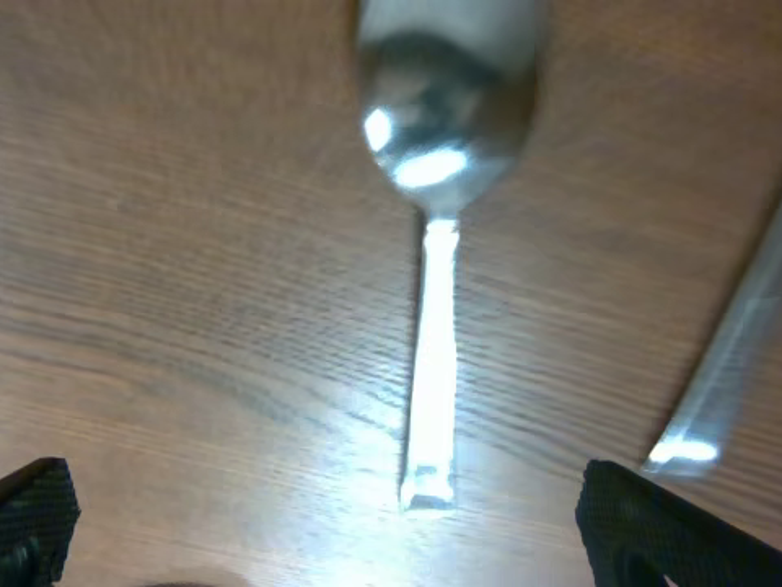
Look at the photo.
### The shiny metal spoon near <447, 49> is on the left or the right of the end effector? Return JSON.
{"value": "right"}

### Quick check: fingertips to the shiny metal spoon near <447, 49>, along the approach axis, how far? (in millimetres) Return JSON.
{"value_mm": 68}

